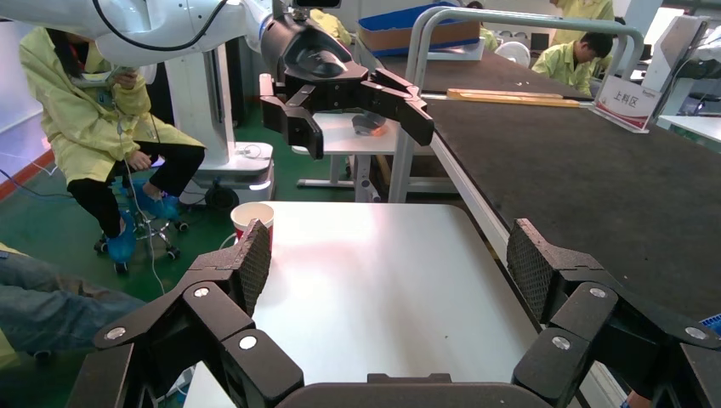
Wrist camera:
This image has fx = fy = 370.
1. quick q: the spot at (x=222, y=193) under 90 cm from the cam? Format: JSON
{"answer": false}
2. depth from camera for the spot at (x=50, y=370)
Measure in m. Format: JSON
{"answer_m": 1.328}
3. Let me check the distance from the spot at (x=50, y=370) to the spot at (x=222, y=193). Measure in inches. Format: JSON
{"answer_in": 45.0}
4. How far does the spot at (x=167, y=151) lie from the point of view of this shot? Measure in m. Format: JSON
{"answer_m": 1.745}
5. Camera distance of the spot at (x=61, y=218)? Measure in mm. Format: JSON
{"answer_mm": 2096}
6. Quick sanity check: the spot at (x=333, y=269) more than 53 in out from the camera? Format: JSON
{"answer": false}
